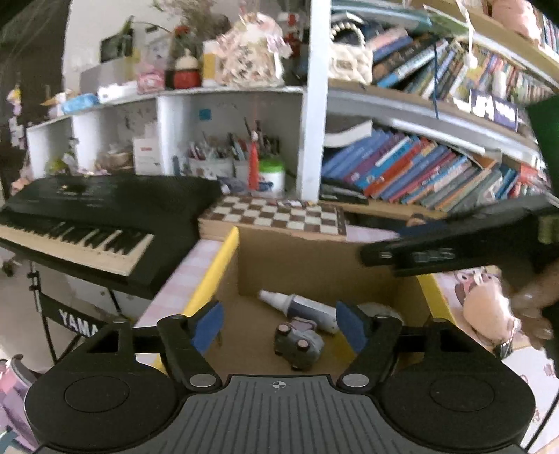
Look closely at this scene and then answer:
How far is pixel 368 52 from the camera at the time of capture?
427 millimetres

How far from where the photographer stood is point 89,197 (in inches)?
22.50

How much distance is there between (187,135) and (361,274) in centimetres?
70.1

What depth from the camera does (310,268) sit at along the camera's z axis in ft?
1.094

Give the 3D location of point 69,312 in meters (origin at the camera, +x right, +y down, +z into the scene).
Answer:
(-0.808, 0.271, 0.726)

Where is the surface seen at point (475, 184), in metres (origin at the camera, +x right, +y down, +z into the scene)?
(0.552, -0.162, 0.575)

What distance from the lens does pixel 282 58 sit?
471mm

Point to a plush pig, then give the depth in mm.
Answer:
(489, 316), 285 mm

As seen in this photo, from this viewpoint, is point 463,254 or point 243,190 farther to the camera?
point 243,190

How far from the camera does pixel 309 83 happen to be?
0.462 metres

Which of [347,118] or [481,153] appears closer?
[481,153]

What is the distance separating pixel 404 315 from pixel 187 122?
796mm

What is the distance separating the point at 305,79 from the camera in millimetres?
492

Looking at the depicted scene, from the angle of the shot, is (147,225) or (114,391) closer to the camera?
(114,391)

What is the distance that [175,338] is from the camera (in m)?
0.080

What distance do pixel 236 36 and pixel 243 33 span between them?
1.8 cm

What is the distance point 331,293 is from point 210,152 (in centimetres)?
57.7

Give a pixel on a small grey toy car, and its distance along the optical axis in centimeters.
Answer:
[298, 344], 25.7 centimeters

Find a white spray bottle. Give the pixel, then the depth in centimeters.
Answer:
(300, 309), 32.2 centimeters

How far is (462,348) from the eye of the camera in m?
0.069

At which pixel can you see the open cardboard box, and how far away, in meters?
[314, 265], 0.331 meters
